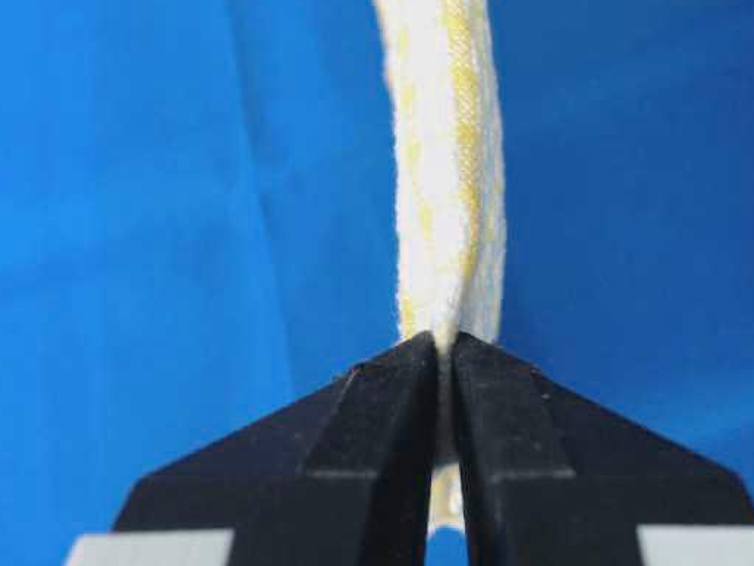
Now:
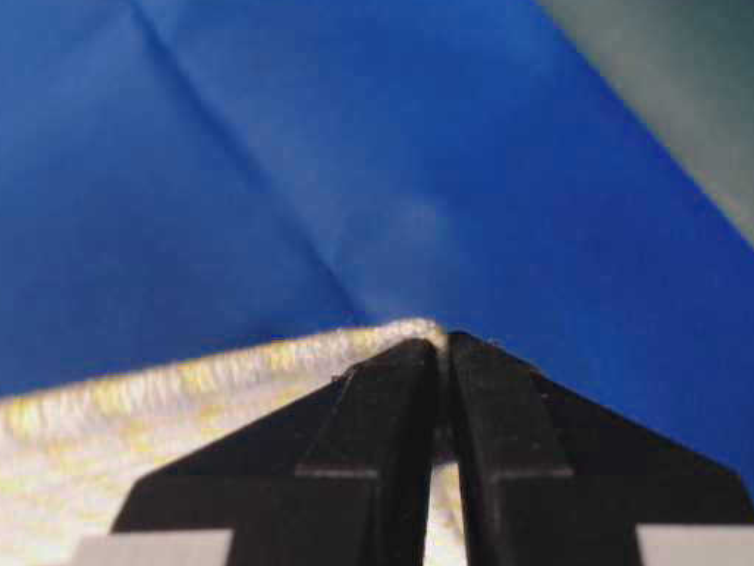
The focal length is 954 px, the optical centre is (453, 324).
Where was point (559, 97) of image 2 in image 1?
out of view
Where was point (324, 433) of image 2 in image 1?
on the gripper
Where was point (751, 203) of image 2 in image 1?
out of view
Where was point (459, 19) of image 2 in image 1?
out of view
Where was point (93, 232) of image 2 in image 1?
out of view
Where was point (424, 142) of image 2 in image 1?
out of view
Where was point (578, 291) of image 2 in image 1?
out of view
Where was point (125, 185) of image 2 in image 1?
out of view
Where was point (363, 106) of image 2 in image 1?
out of view
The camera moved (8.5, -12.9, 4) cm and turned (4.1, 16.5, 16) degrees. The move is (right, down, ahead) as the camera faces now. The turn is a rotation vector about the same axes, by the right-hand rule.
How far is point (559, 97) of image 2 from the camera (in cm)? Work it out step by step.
Match in image 1: out of view, so can't triangulate
Depth by eye ≈ 34.8 cm
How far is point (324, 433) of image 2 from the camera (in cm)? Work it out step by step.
Match in image 1: it moves with the camera, so can't triangulate
Depth by eye ≈ 9.9 cm
